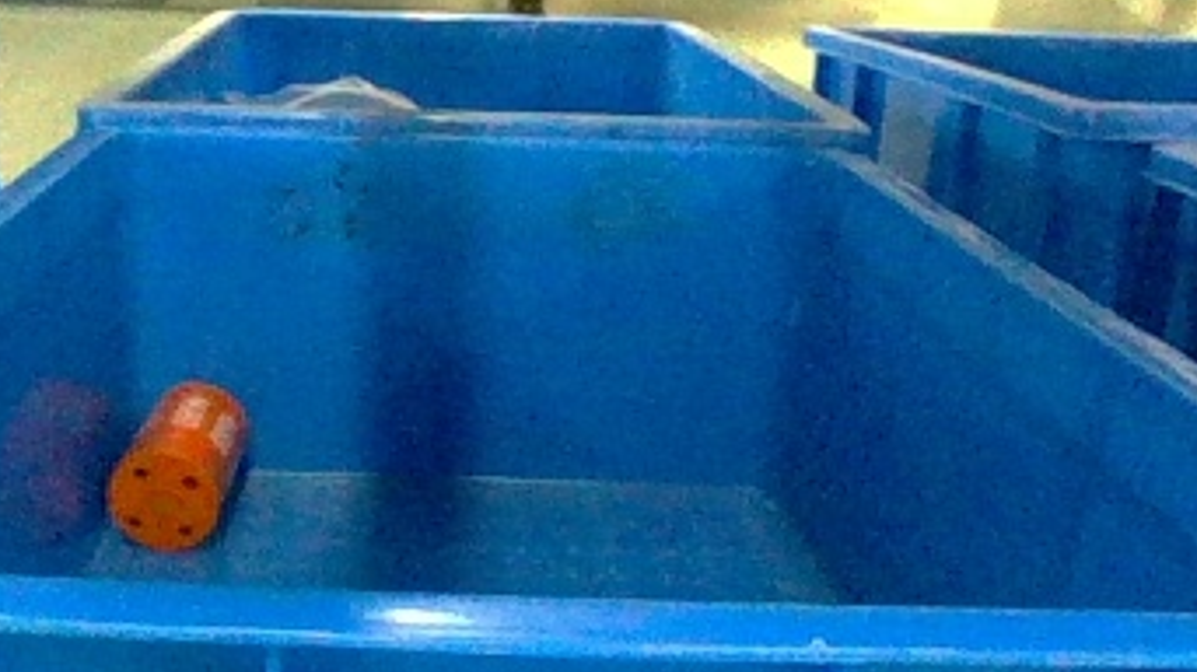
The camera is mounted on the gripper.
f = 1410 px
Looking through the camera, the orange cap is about 0.550m away.
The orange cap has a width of 0.044m.
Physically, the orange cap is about 0.076m in length.
